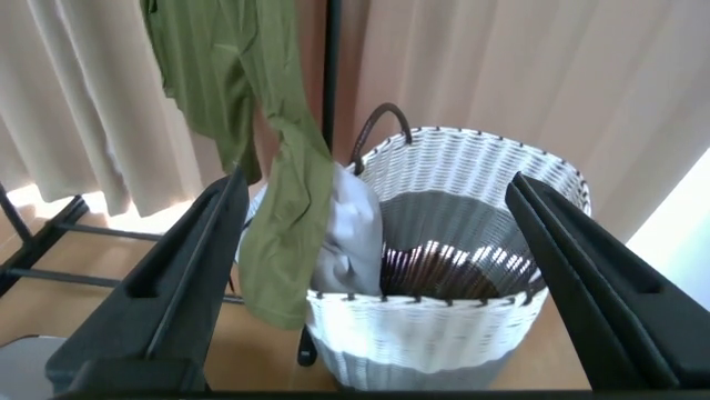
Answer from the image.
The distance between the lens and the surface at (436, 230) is 80.5 cm.
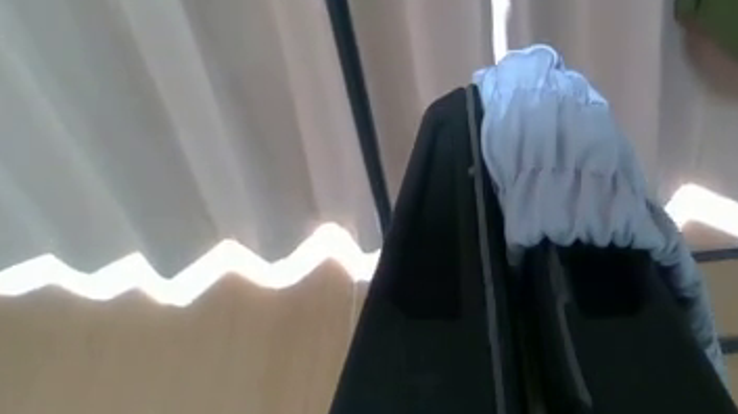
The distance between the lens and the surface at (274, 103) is 104.3 cm.
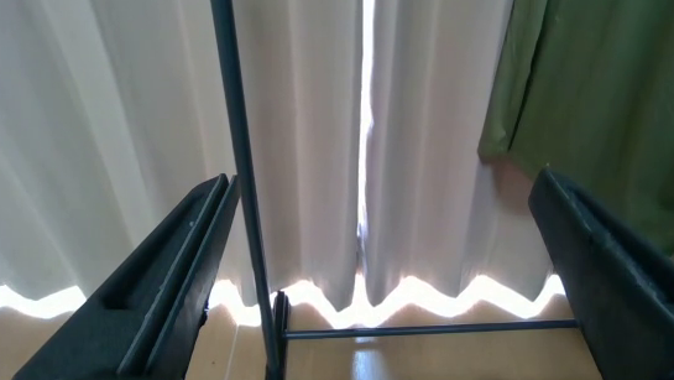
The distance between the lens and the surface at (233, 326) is 89.2 cm.
